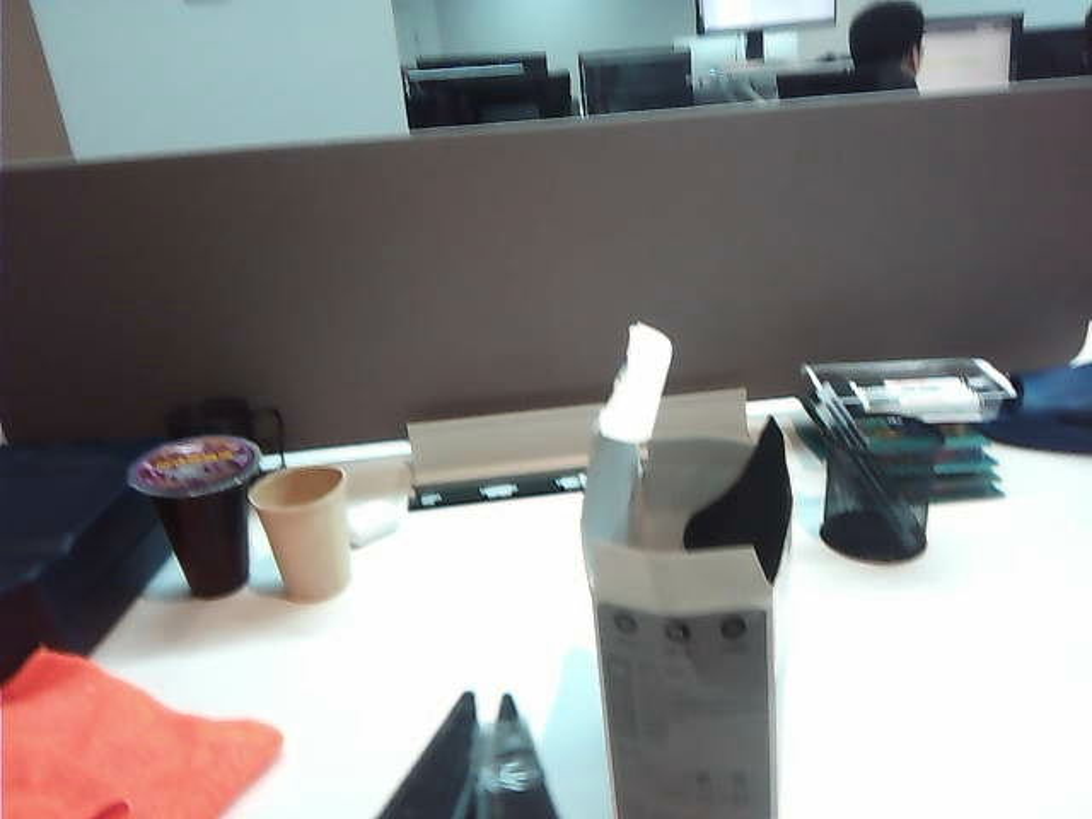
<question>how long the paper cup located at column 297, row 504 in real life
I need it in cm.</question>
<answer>10.5</answer>
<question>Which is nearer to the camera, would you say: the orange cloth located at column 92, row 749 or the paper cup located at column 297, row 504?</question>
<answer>orange cloth</answer>
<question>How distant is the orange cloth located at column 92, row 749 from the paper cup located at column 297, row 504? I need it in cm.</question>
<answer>22.3</answer>
